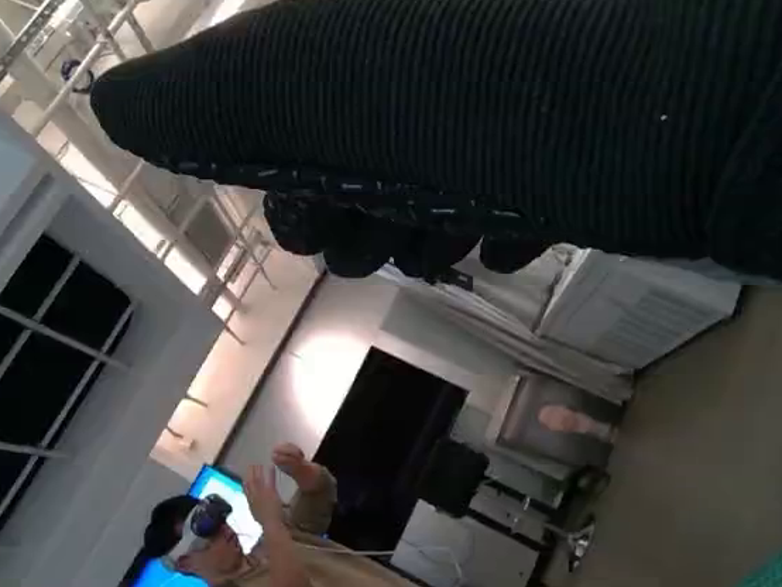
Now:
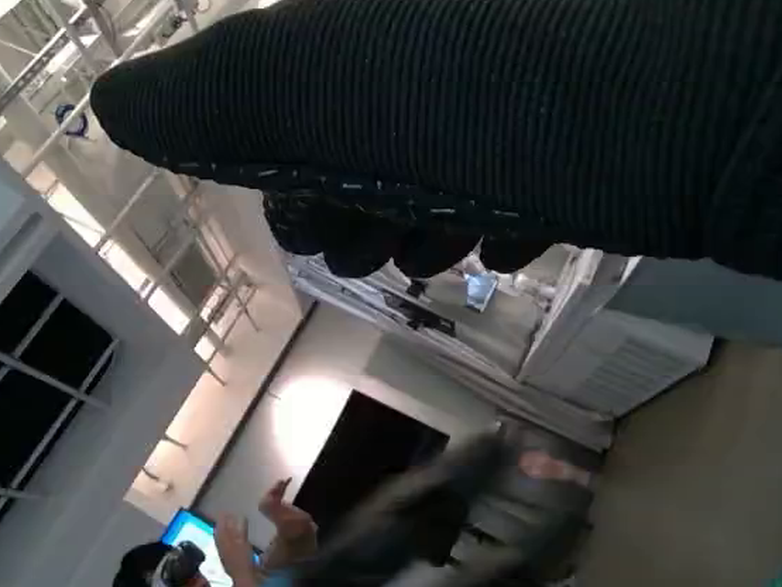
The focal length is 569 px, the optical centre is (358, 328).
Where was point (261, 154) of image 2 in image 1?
on the gripper
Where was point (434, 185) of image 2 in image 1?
on the gripper
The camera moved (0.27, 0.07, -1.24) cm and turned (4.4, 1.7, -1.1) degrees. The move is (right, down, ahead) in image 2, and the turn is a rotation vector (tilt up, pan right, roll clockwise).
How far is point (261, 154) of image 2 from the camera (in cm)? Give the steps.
In image 1: it moves with the camera, so can't triangulate
Depth by eye ≈ 7.9 cm
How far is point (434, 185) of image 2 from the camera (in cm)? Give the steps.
In image 1: it moves with the camera, so can't triangulate
Depth by eye ≈ 7.1 cm
